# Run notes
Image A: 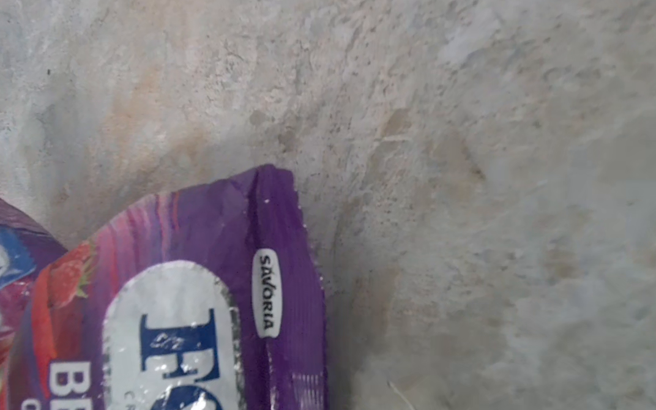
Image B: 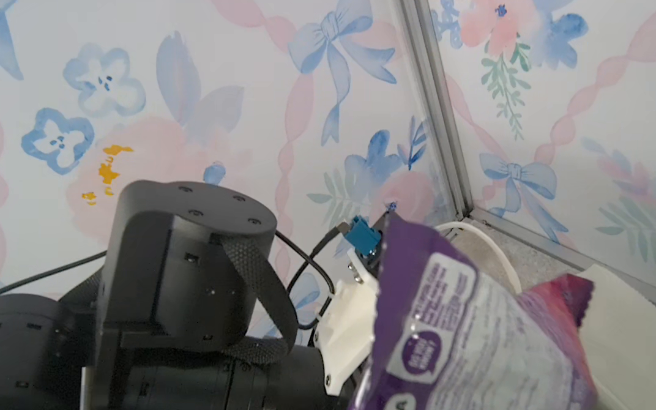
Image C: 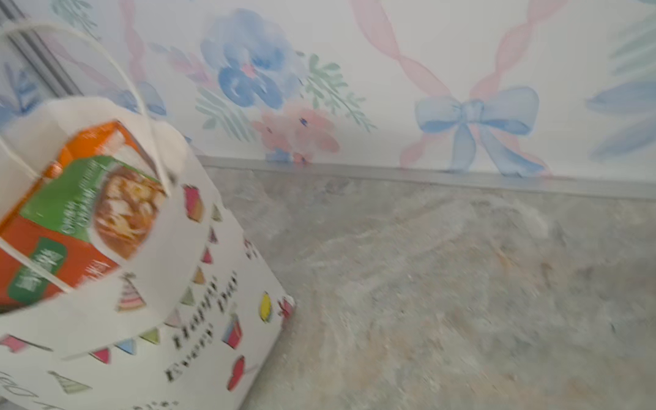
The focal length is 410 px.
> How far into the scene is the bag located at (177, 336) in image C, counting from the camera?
About 26.6cm.
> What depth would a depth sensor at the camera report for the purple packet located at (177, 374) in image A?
About 10.7cm.
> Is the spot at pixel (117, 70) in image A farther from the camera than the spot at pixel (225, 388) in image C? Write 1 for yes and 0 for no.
0
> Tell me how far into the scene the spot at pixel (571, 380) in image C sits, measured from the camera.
About 34.7cm.
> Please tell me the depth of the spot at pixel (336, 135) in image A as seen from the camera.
About 11.7cm.
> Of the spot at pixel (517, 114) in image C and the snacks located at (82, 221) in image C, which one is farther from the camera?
The spot at pixel (517, 114) in image C.
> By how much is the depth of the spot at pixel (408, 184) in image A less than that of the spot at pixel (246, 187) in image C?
54.0cm.
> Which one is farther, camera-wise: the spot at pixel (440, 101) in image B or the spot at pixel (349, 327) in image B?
The spot at pixel (440, 101) in image B.
